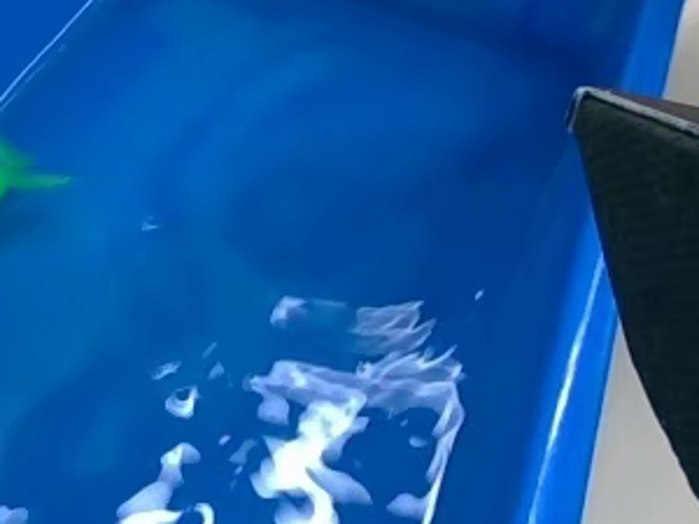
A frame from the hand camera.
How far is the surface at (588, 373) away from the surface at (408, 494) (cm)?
About 6.8 cm.

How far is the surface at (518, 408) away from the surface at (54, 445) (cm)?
About 10.8 cm.

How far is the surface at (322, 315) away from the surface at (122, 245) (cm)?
About 6.1 cm.

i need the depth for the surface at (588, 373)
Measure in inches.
6.9 in from the camera.

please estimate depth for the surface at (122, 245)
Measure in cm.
26.0 cm or so.

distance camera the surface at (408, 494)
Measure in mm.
That's 226 mm.

